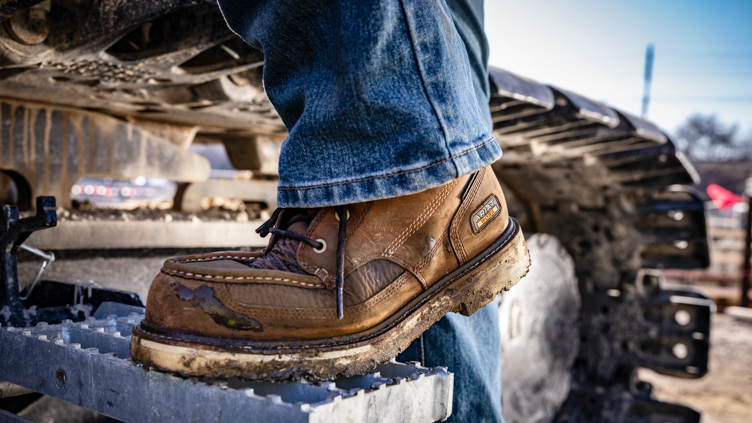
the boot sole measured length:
298 mm
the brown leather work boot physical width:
127 mm
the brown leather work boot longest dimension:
309 mm
